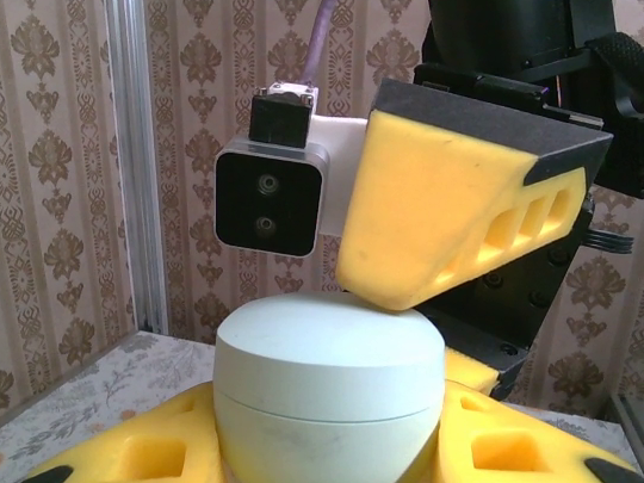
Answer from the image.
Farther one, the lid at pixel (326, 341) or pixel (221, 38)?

pixel (221, 38)

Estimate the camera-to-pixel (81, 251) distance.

26.6 inches

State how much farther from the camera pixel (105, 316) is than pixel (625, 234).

6.6 inches

